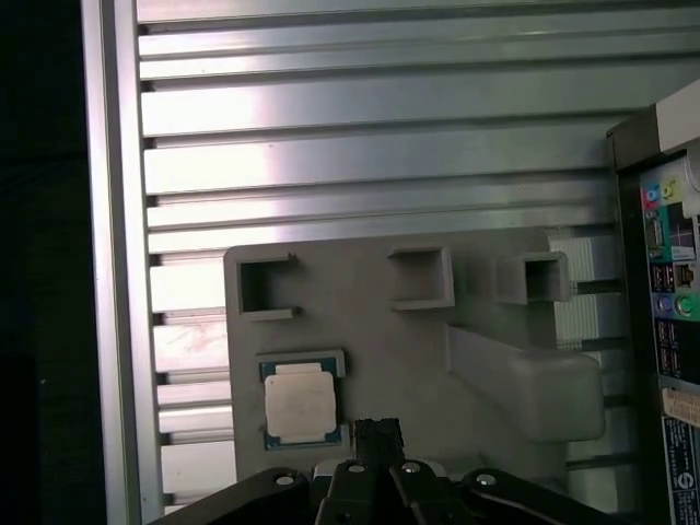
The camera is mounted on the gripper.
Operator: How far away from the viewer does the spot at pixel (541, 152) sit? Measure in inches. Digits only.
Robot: 11.8
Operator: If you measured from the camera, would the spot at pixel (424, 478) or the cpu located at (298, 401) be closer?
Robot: spot at pixel (424, 478)
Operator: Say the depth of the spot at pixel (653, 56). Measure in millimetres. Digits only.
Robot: 303
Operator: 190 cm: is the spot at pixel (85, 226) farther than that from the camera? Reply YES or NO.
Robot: NO.
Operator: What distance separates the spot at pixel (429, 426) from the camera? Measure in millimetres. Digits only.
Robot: 284
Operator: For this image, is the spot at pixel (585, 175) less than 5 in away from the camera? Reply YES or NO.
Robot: NO.
